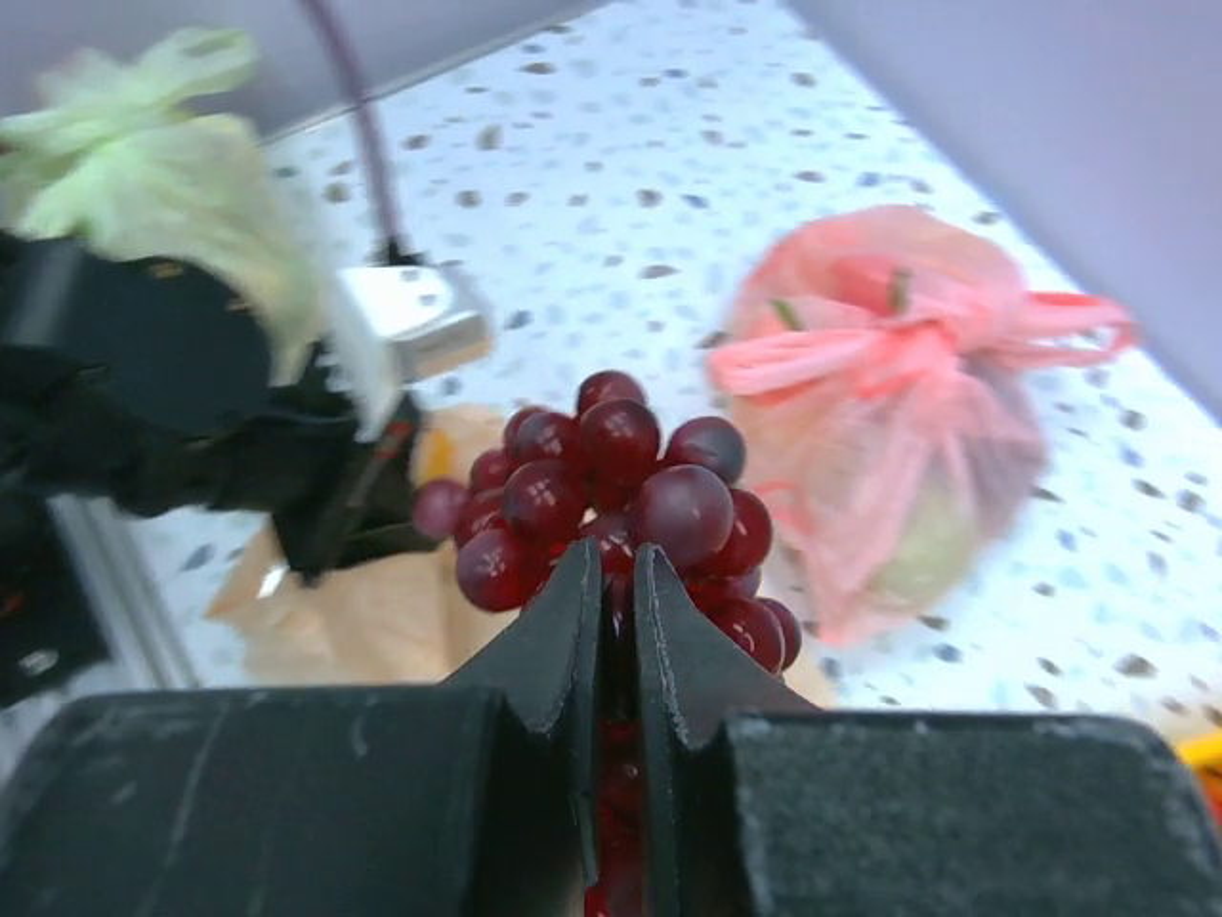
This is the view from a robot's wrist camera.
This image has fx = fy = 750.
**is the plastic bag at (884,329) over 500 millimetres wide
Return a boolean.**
False

